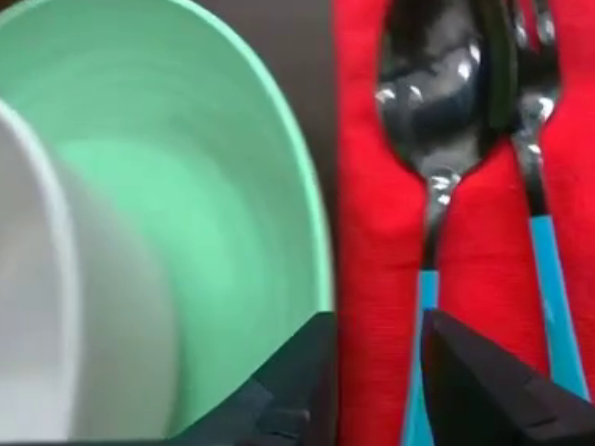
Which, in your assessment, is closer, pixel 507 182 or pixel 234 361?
pixel 507 182

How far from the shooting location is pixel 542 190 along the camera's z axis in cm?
13.7

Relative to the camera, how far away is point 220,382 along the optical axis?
168 millimetres

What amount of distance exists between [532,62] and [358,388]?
108mm

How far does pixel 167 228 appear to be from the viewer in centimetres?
19.9

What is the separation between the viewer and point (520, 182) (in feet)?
0.465

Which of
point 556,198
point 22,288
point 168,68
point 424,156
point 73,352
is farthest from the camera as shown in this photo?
point 22,288

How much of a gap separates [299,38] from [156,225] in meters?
0.091

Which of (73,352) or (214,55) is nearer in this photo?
(73,352)

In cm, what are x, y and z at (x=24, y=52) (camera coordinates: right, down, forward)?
(-11.5, -7.1, 22.2)

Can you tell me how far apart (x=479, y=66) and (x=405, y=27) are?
2.9cm

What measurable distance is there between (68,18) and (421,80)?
0.141 m

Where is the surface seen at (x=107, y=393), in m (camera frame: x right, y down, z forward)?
(-0.045, 0.040, 0.120)

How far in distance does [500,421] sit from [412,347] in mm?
85

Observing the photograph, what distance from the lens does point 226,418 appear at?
0.201ft

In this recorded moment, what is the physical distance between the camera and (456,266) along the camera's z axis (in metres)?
0.146

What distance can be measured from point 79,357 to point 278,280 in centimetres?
7.1

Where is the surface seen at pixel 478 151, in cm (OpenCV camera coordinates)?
(5.4, -2.1, 14.9)

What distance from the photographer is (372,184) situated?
0.163 m

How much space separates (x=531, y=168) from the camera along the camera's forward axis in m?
0.140

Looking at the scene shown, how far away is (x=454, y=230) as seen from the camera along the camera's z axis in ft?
0.485

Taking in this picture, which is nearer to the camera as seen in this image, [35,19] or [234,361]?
[234,361]

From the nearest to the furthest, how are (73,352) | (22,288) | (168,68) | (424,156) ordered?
(73,352), (424,156), (168,68), (22,288)
